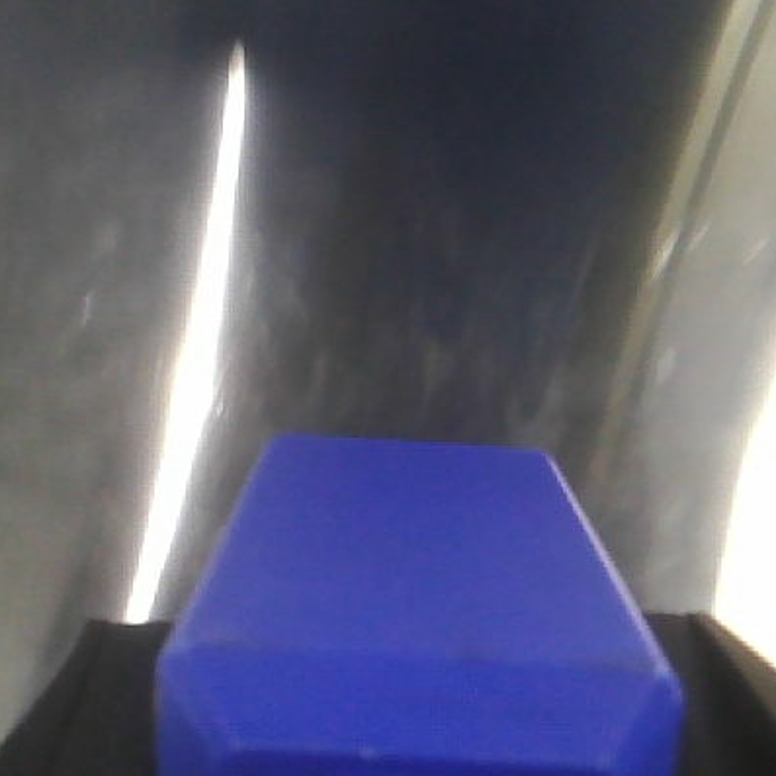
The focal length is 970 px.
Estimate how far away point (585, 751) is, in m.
0.070
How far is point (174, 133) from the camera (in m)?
0.267
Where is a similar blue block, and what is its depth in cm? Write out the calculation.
Pixel: (423, 696)
Edges: (159, 679), (675, 679)
Span in the image = 675 - 159 = 516 px
Real span ≈ 4.0 cm
Distance from the camera = focal length × real span / span in the image = 970 × 4.0 / 516 = 7.5 cm
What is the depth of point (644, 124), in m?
0.268
